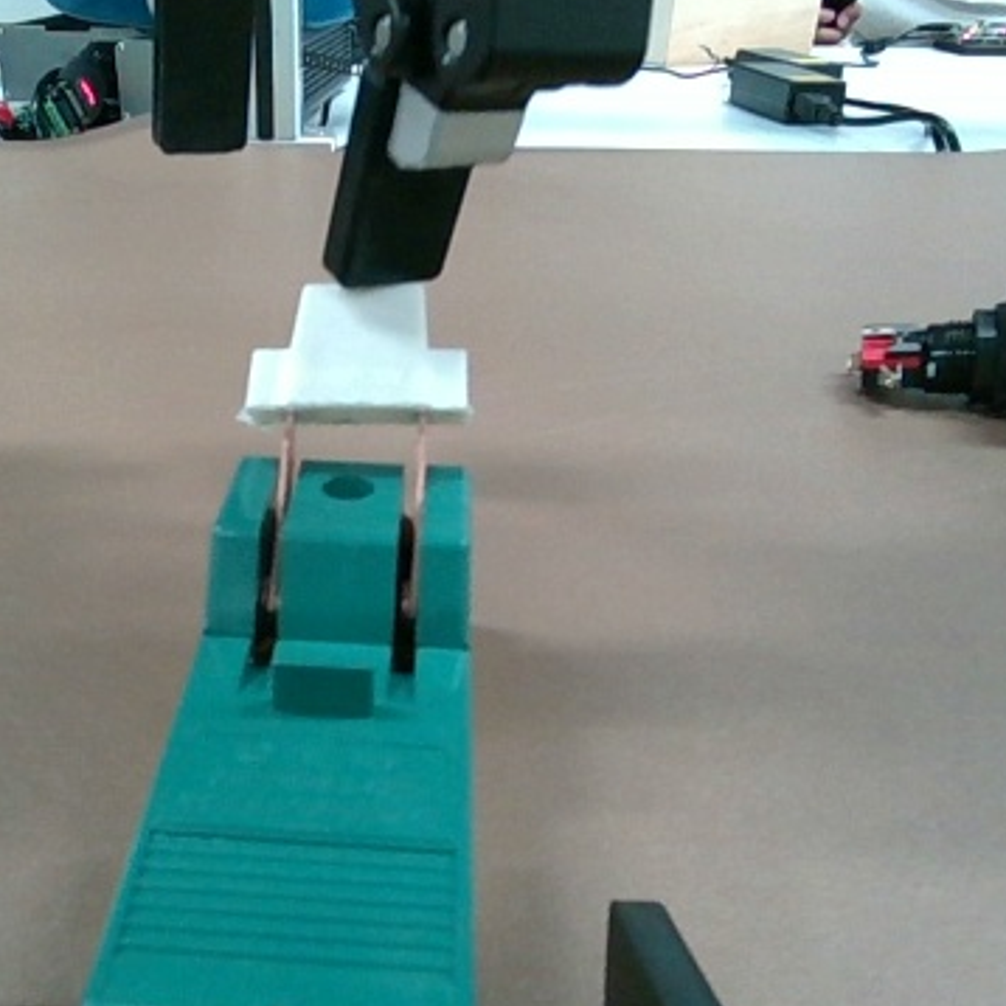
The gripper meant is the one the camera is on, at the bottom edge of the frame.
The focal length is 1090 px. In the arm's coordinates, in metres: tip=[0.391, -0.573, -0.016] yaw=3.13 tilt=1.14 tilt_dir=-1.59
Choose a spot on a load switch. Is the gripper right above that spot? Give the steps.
Load switch: pixel (299, 819)
Going straight down, the gripper lands at: (291, 963)
Gap right in the picture: about 0.003 m
Gap up in the picture: about -0.007 m (measured parallel to the ground, though from here the point appears above the landing spot)
Picture right, in the arm's axes = (cos(yaw), sin(yaw)) = (cos(3.13), sin(3.13)) = (-1.000, 0.012)
Picture up, in the arm's axes = (-sin(yaw), cos(yaw)) = (-0.012, -1.000)
Move = gap right * picture right + gap up * picture up = 0.003 * (-1.000, 0.012) + (-0.007) * (-0.012, -1.000) = (-0.003, 0.007) m
Goal = tip + move = (0.391, -0.573) + (-0.003, 0.007) = (0.388, -0.566) m
Length of the move = sqrt((-0.003)^2 + 0.007^2) = 0.008 m
Lined up (within 0.02 m)? 0.008 < 0.02, so yes
